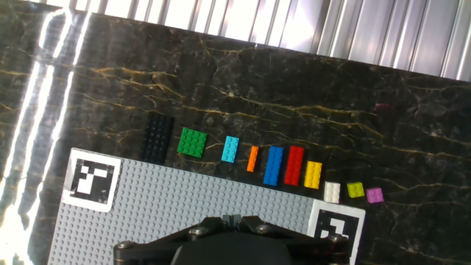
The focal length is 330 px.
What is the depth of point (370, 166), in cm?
41.8
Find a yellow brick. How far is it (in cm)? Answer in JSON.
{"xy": [314, 166], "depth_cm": 41.2}
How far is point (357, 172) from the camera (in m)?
0.418
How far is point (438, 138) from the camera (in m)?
0.415
